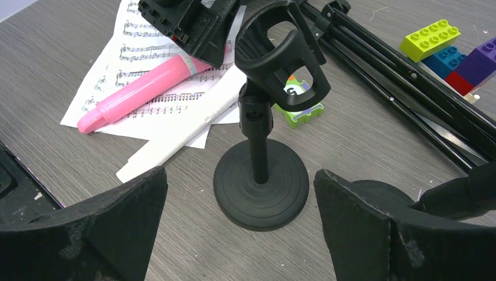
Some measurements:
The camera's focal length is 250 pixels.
Operator: Moving forward 5 inches along where it's aimed, does the hand stay short of the black stand at pixel [261, 175]?
(1) No
(2) Yes
Robot: 1
Operator: Give the lateral move that would center the gripper on the black stand at pixel [261, 175].
(1) 0.8 inches to the left
(2) 0.8 inches to the right
Robot: 2
Operator: Distance the end effector must still advance to come level with the pink microphone at pixel [183, 65]?
(1) 13.0 inches
(2) 26.8 inches
(3) 18.6 inches
(4) 9.0 inches
Robot: 4
Operator: Which way should the end effector shift to line up with the pink microphone at pixel [183, 65], left or right?
(1) right
(2) left
Robot: 2
